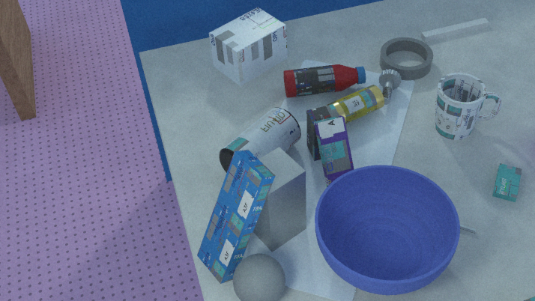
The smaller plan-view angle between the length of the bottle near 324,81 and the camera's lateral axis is 8°.
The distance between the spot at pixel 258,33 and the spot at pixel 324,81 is 0.147 meters.
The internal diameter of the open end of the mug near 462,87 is 0.066 meters.
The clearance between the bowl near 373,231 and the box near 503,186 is 0.118 meters.
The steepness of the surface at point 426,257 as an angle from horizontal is 39°.
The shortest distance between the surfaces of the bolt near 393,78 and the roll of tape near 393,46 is 0.020 meters.
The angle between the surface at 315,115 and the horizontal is 1°.
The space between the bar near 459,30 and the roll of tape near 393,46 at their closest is 0.032 meters.
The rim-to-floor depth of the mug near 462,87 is 0.083 meters.
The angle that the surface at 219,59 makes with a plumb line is 0°.
